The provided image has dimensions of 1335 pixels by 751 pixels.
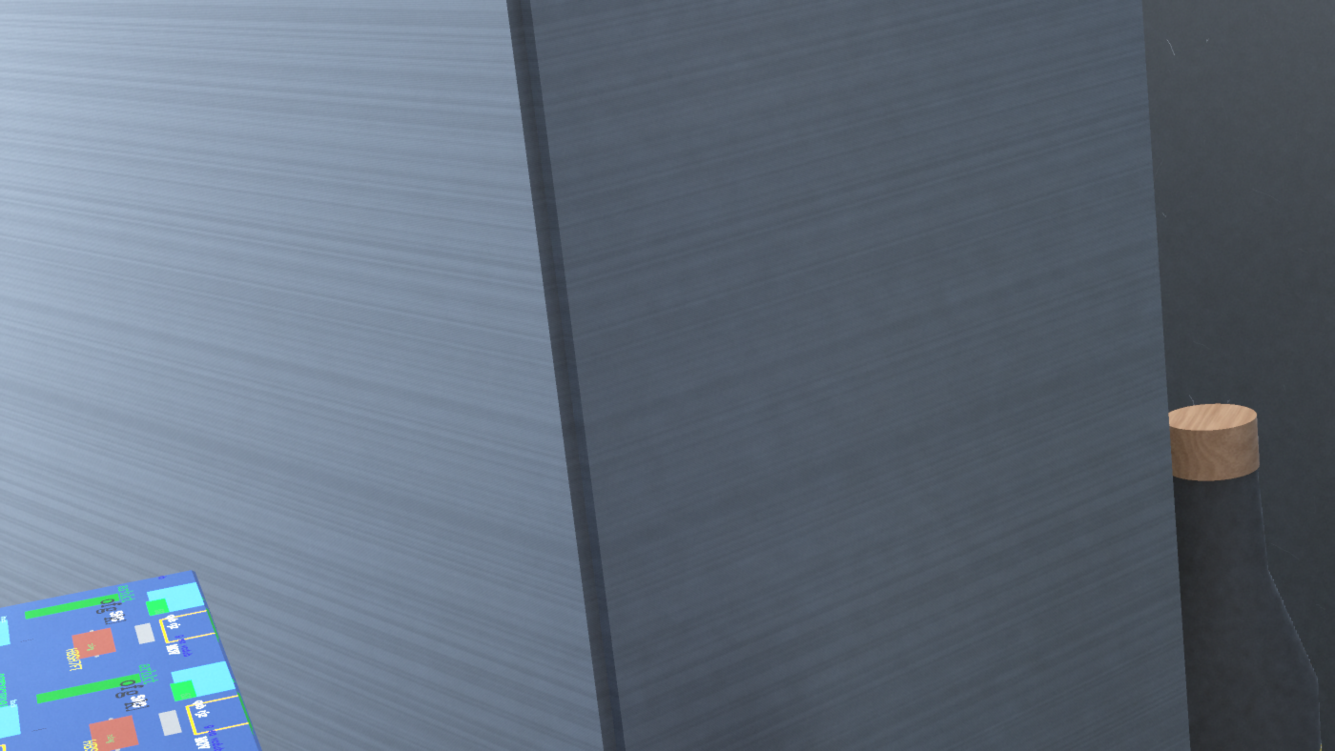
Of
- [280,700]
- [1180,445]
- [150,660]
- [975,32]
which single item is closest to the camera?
[150,660]

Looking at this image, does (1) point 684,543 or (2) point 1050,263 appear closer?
(1) point 684,543

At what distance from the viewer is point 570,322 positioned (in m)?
0.516

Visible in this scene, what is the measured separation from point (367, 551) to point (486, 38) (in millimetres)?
150

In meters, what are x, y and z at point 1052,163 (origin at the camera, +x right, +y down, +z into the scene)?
(0.094, -0.052, 0.604)

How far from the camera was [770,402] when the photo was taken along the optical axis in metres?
0.554

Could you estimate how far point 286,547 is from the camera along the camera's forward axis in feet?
2.075

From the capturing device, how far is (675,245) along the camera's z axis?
53.1 centimetres

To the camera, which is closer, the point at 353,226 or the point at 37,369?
the point at 353,226

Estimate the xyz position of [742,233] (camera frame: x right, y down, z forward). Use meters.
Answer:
(0.017, -0.031, 0.543)

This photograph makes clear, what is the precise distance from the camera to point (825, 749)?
1.901 ft

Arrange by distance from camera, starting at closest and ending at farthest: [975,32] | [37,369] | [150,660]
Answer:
1. [150,660]
2. [975,32]
3. [37,369]

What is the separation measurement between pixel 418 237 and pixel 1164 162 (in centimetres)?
71.4

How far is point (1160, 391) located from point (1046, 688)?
0.083 meters

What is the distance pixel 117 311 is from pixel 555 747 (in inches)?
7.90

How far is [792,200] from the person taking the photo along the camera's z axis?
0.551 m

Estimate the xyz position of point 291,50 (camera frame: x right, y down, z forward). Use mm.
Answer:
(-87, -75, 569)

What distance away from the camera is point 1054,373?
0.614m

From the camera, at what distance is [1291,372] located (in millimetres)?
1167

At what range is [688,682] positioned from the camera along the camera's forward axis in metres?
0.549

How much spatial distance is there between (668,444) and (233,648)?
0.189 meters

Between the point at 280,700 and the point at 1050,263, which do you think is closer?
the point at 1050,263

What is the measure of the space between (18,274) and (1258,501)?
1.304 ft
